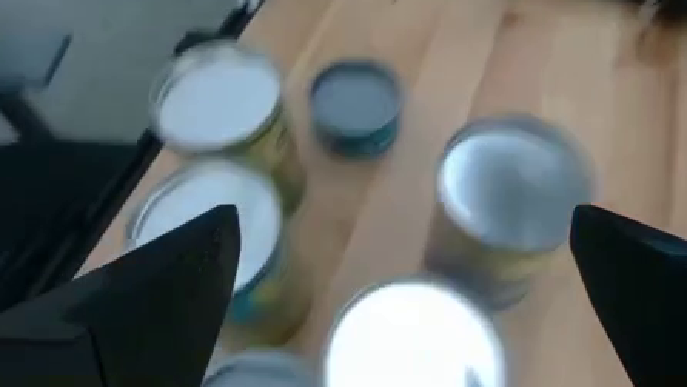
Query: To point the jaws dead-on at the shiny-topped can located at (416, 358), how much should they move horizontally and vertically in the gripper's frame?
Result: Right 0.008 meters, down 0.085 meters.
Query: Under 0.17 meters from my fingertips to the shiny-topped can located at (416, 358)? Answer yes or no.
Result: Yes.
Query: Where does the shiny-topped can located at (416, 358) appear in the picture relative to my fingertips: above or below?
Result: Below.
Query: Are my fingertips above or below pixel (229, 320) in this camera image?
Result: Above.
